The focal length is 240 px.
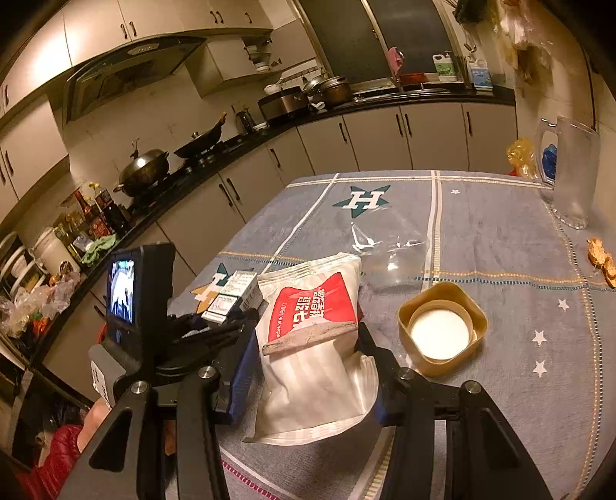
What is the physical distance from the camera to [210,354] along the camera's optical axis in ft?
0.50

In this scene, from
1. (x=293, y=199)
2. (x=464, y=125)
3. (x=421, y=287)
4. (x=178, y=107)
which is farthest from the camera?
(x=178, y=107)

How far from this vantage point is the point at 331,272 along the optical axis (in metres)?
0.15

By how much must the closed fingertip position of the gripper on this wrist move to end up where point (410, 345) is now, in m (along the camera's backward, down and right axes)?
(-0.028, 0.024, 0.079)

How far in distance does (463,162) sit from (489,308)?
4.388 ft

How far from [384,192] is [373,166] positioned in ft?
3.93

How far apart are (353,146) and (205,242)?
3.568 feet

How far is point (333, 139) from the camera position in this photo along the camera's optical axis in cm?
140.5

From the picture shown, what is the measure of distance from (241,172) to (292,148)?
49.5cm

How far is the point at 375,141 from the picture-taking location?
4.194 ft

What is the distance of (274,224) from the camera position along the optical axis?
0.42 meters

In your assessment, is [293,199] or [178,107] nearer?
[293,199]

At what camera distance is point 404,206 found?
0.33 meters

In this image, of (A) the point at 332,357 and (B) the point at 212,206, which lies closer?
(A) the point at 332,357

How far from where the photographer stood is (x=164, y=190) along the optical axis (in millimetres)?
999

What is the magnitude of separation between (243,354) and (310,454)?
0.401 ft

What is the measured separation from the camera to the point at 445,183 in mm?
343

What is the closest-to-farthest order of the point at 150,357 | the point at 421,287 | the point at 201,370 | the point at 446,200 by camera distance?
the point at 201,370 → the point at 150,357 → the point at 421,287 → the point at 446,200

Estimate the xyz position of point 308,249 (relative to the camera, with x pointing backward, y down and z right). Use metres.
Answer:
(-0.332, -0.024, 0.006)

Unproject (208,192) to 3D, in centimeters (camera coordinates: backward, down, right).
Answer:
(-101.2, -34.8, -44.8)

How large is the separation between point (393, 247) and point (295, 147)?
1441mm

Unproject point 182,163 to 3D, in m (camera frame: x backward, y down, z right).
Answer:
(-1.345, -0.698, -0.827)

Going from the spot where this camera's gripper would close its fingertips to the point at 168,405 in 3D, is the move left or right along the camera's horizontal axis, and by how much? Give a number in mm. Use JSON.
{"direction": "left", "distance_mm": 47}

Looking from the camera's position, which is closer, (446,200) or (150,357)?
(150,357)

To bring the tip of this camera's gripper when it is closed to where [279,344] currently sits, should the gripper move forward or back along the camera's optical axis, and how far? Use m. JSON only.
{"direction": "back", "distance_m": 0.035}

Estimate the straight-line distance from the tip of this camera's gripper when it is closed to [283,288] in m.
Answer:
0.03

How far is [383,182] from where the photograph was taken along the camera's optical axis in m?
0.41
